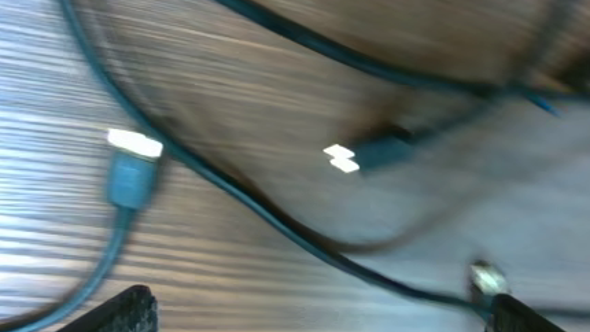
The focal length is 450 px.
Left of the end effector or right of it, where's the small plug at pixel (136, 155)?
left

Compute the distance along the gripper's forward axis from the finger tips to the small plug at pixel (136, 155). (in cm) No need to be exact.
6

